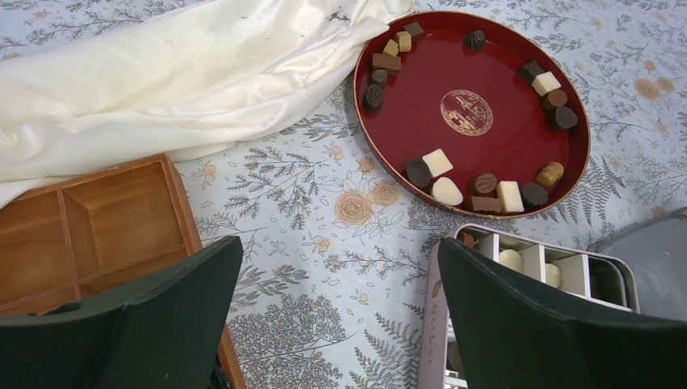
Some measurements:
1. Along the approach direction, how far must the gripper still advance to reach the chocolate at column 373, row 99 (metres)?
roughly 0.27 metres
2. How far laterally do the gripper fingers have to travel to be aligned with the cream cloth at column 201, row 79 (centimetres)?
left: 15 centimetres
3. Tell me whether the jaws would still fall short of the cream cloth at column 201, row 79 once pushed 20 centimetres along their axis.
yes
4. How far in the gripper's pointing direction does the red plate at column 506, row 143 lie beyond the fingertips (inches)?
roughly 10 inches
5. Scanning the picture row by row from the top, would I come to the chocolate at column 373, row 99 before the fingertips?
yes
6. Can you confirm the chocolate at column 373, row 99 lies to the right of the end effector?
yes
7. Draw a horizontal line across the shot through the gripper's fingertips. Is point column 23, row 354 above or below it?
below
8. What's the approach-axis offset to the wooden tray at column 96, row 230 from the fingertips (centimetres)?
roughly 10 centimetres
